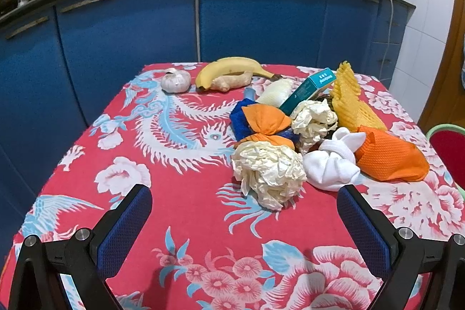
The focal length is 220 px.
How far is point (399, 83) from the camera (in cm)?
118.8
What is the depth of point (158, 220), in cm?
18.0
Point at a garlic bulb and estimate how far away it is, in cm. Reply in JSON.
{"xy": [176, 80], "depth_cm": 35.7}
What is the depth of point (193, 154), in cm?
25.6
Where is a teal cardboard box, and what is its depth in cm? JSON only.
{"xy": [319, 80], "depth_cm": 24.6}
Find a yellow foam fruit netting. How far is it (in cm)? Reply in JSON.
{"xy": [353, 112], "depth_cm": 25.9}
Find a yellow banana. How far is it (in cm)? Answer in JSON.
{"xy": [228, 65], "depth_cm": 41.5}
